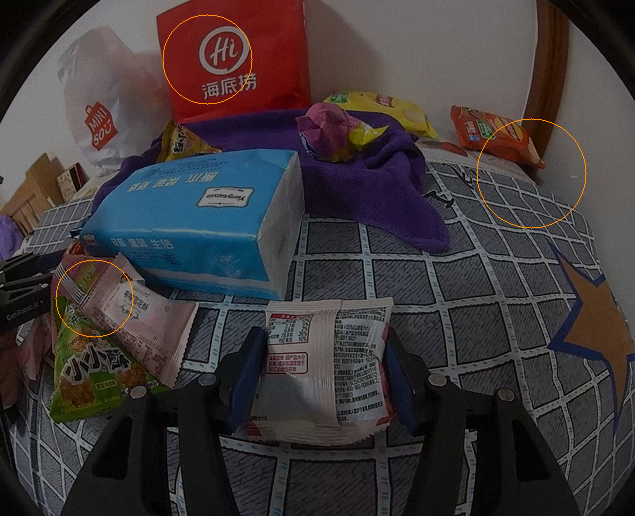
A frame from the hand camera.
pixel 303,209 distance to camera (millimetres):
178
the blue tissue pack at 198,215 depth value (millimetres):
102
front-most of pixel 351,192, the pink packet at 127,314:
pink packet at 127,314
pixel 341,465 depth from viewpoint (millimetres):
81
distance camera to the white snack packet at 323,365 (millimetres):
98
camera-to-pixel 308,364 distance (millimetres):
99
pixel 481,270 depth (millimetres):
142
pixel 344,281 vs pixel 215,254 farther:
pixel 344,281
